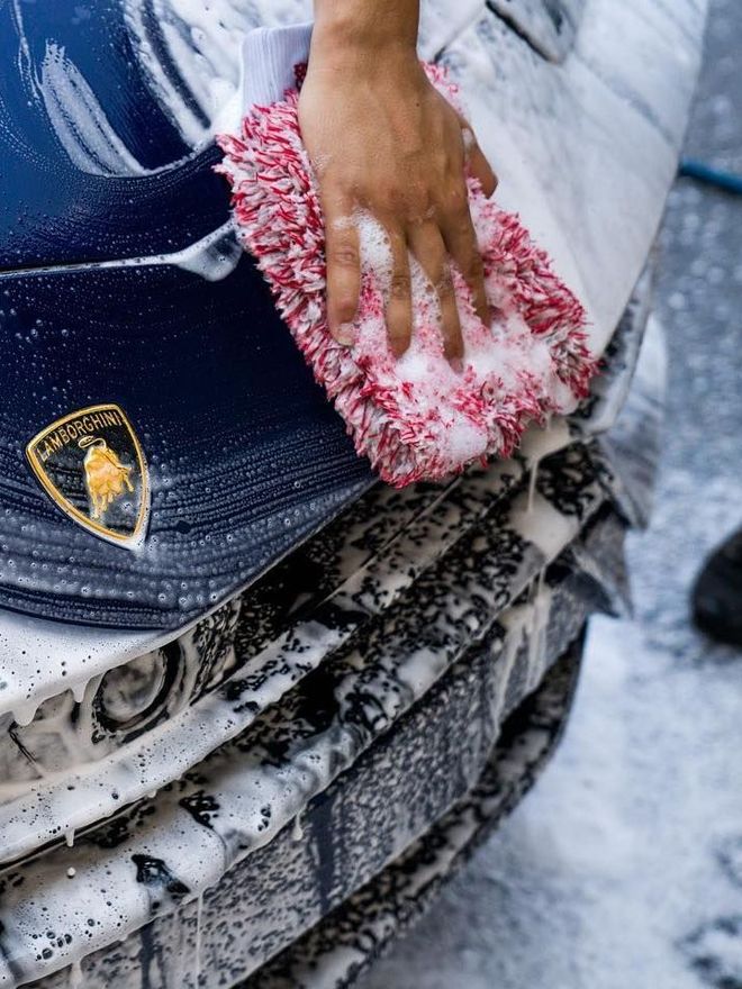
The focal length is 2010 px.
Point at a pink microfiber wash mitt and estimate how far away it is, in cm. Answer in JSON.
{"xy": [423, 380], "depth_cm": 115.8}
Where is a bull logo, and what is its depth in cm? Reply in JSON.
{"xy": [94, 472], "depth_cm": 104.1}
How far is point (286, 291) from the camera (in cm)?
113.2
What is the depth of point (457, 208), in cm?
118.0
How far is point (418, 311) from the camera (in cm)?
116.7
